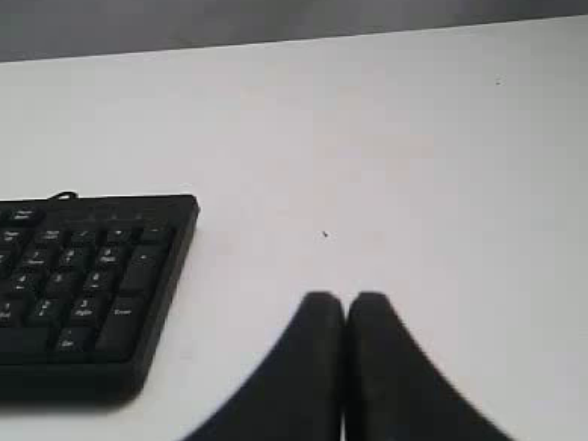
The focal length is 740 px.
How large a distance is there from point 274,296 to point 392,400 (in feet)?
1.057

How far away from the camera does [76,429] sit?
344 mm

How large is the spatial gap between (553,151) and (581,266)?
12.0 cm

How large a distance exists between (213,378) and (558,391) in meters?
0.158

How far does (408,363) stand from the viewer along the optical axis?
0.091 metres

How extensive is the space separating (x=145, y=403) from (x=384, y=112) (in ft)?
0.974

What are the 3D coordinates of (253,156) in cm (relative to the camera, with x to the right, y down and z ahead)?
(-2.9, -4.5, 52.3)

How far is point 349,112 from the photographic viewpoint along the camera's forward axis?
0.562 meters

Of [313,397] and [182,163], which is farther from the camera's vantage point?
[182,163]

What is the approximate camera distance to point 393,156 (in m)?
0.507

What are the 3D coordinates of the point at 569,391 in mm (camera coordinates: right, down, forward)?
(123, 76, 333)

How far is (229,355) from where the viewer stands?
37.1cm

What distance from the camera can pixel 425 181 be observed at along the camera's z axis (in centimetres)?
47.8

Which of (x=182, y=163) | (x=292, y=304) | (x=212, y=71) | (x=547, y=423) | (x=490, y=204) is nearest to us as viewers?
(x=547, y=423)

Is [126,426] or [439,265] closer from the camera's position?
[126,426]

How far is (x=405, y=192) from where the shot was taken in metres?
0.469

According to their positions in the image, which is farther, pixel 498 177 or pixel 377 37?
pixel 377 37

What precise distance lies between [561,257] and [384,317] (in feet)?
1.082

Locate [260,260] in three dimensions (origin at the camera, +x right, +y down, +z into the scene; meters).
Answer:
(-0.019, 0.023, 0.429)

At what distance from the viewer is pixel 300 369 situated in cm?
9.0

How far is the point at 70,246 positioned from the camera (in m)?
0.414

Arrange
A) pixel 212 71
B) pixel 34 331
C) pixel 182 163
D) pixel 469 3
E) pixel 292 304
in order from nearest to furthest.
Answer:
pixel 34 331, pixel 292 304, pixel 182 163, pixel 212 71, pixel 469 3

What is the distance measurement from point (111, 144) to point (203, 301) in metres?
0.200
